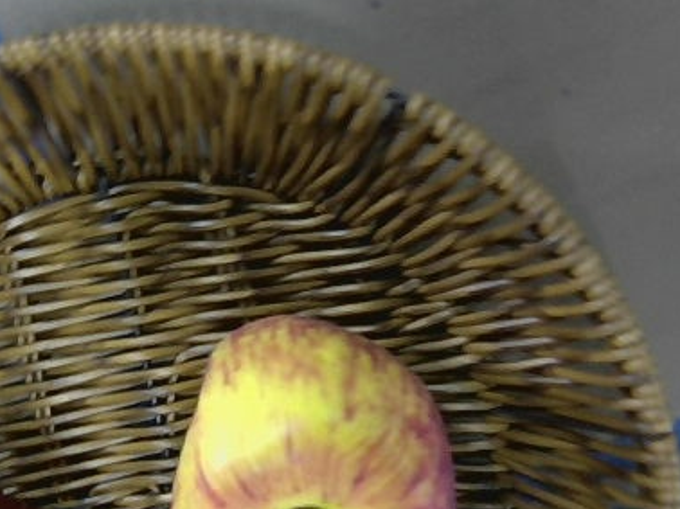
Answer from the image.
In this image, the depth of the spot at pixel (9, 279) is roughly twenty-two centimetres.
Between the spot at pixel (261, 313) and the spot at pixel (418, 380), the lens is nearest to the spot at pixel (418, 380).
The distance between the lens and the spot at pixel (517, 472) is twenty-three centimetres.
